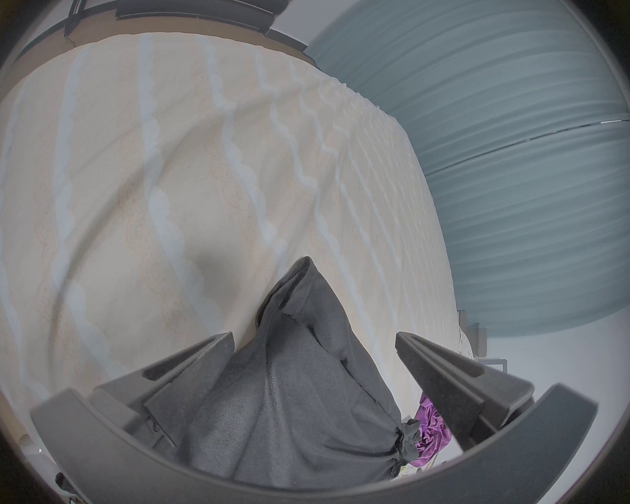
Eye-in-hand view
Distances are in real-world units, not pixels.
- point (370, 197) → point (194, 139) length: 276mm
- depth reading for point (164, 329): 84mm
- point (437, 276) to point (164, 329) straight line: 801mm
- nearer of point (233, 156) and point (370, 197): point (233, 156)
